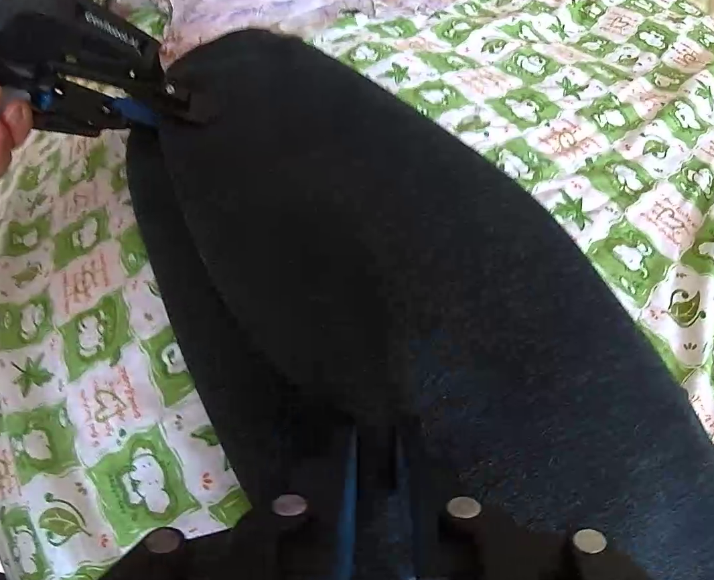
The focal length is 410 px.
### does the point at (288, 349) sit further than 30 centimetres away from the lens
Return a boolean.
false

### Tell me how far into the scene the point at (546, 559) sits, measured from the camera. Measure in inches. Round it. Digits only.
2

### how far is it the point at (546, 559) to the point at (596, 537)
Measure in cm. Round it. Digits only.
1

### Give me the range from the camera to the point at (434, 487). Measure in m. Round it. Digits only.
0.08

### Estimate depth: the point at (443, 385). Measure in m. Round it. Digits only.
0.12

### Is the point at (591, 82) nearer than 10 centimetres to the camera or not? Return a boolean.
false

